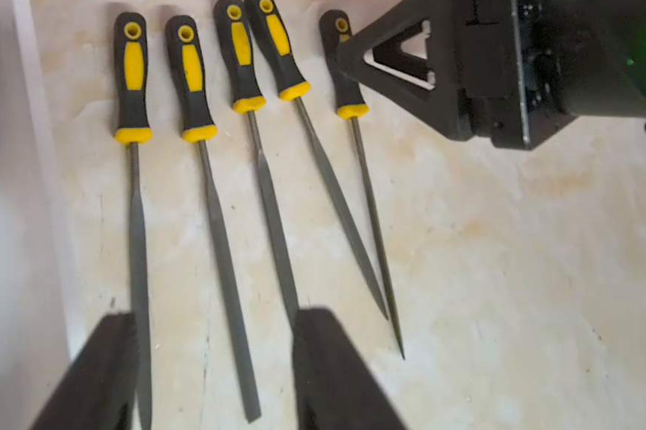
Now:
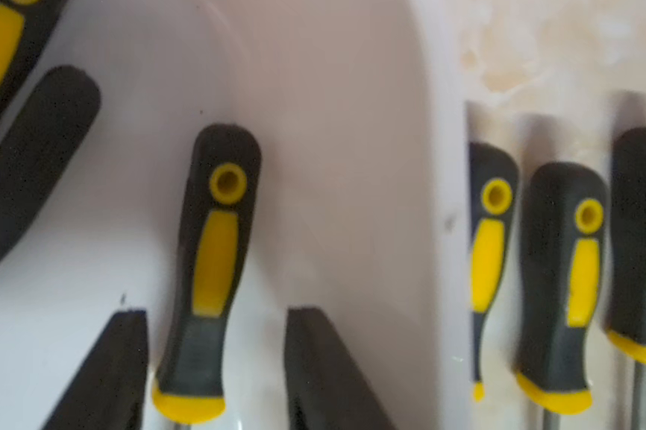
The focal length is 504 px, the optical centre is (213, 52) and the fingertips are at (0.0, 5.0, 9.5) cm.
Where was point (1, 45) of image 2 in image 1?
out of view
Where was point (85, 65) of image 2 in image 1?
out of view
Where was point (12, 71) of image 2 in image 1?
out of view
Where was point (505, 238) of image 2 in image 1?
[144, 50]
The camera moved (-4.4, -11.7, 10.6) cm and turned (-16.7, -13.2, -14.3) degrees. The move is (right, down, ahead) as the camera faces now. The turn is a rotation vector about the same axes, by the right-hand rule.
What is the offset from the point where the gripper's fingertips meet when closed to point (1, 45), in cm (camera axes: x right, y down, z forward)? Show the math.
In image 1: out of view, so can't triangulate
Depth ≈ 10.1 cm
Right of the camera = (x - centre x) · depth / focal length = (1 - 213) · 10.1 / 504 = -4.2 cm
Down from the camera = (y - centre y) · depth / focal length = (45 - 52) · 10.1 / 504 = -0.1 cm
From the fingertips = (right, down, depth) - fingertips = (-4.2, -0.1, 10.1) - (0.0, 5.0, 9.5) = (-4.2, -5.1, 0.6) cm
Would the fingertips close on that exact spot? no
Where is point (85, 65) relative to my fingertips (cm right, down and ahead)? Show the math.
In image 1: out of view, so can't triangulate
Depth ≈ 12.3 cm
Right of the camera = (x - centre x) · depth / focal length = (85 - 213) · 12.3 / 504 = -3.1 cm
Down from the camera = (y - centre y) · depth / focal length = (65 - 52) · 12.3 / 504 = 0.3 cm
From the fingertips = (right, down, depth) - fingertips = (-3.1, 0.3, 12.3) - (0.0, 5.0, 9.5) = (-3.1, -4.7, 2.8) cm
Would the fingertips close on that exact spot? no
